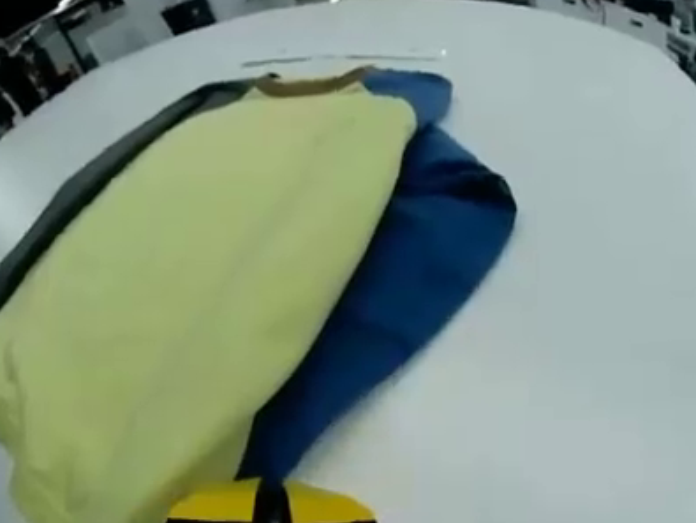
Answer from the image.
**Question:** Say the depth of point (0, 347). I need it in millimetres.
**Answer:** About 172 millimetres

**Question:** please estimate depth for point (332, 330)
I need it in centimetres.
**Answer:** About 14.7 centimetres

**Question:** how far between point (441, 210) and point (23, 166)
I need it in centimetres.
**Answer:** About 76.7 centimetres

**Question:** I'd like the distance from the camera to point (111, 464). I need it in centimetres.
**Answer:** About 11.0 centimetres

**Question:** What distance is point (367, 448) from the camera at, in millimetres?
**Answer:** About 118 millimetres

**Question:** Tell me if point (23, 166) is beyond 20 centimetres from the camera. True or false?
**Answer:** True

